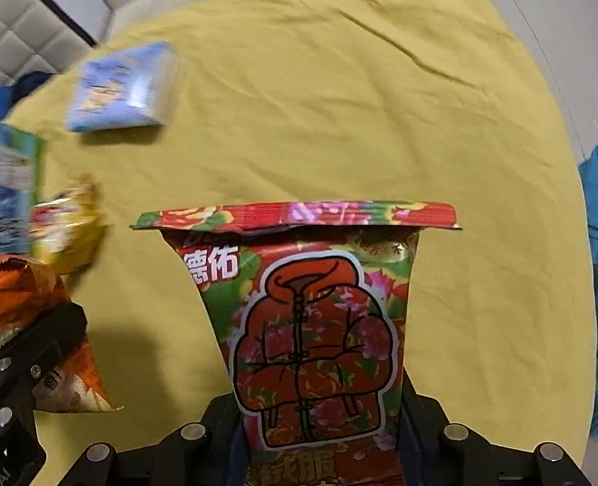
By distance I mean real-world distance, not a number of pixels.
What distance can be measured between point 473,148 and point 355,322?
0.518 ft

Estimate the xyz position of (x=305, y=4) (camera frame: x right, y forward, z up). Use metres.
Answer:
(0.002, 0.217, 0.194)

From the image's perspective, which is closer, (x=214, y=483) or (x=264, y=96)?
(x=214, y=483)

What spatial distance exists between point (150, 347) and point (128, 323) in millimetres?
26

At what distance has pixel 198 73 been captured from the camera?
226mm

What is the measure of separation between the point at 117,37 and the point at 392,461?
0.398 metres

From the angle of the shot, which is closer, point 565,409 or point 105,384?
point 565,409

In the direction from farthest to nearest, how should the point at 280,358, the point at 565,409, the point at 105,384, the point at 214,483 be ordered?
the point at 105,384 → the point at 565,409 → the point at 280,358 → the point at 214,483

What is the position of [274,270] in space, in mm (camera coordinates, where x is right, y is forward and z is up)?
(-6, 77, -6)

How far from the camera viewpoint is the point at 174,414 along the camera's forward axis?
0.654 ft

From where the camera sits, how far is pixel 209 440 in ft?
0.233

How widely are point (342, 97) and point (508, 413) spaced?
22.8 cm

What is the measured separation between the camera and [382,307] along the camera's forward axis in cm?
7.7

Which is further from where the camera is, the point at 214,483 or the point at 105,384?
the point at 105,384

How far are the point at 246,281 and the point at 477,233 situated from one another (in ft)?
0.498

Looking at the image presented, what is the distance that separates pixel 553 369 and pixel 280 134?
234 millimetres

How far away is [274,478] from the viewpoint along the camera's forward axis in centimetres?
8.3

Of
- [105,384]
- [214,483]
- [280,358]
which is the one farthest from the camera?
[105,384]

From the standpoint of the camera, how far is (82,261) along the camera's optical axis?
0.224 m

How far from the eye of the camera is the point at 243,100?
0.705 feet

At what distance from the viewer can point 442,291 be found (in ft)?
0.575

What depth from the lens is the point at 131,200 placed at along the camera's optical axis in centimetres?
22.6

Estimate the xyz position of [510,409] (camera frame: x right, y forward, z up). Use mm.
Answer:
(132, 157, -100)
